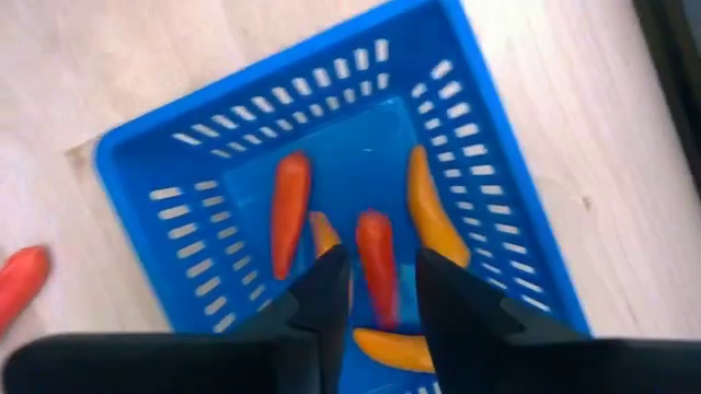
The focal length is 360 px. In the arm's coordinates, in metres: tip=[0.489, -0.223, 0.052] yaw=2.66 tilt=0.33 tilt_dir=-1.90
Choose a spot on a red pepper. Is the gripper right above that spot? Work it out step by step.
Red pepper: pixel (377, 263)
Spot straight below the gripper: (383, 245)
Error right in the picture ≈ -0.002 m
Error up in the picture ≈ -0.008 m
Picture right, in the arm's axes = (cos(yaw), sin(yaw)) = (cos(2.66), sin(2.66)) = (-0.886, 0.463)
Picture up, in the arm's axes = (-sin(yaw), cos(yaw)) = (-0.463, -0.886)
Move = error right × picture right + error up × picture up = -0.002 × (-0.886, 0.463) + (-0.008) × (-0.463, -0.886) = (0.005, 0.006) m
Goal = tip + move = (0.489, -0.223) + (0.005, 0.006) = (0.494, -0.217) m
Length of the move = √(0.005² + 0.006²) = 0.008 m
Lined up (within 0.02 m)? 0.008 < 0.02, so yes
